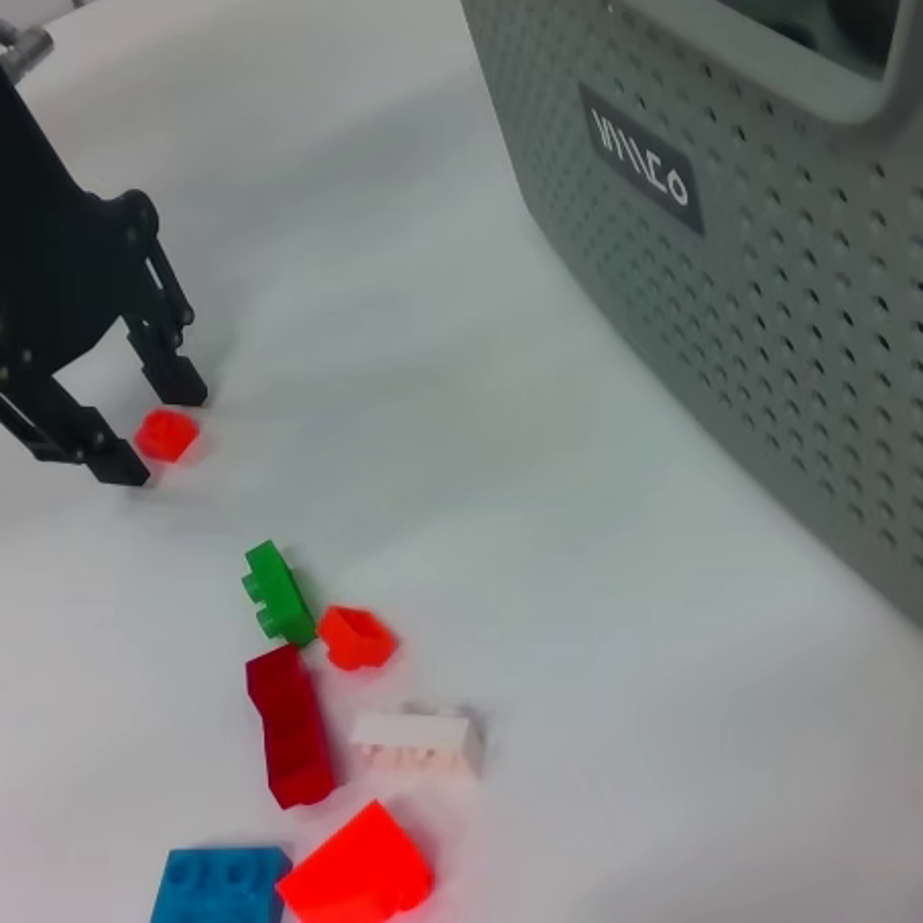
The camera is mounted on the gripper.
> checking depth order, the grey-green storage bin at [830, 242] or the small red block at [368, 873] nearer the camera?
Should be the grey-green storage bin.
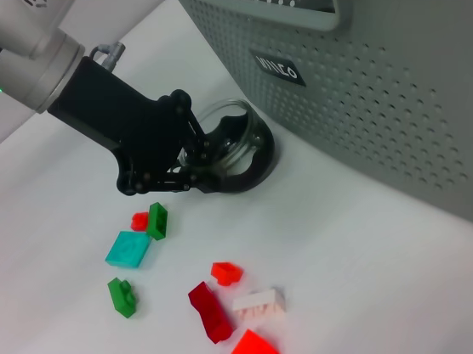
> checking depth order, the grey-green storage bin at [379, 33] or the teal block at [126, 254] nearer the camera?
Should be the grey-green storage bin.
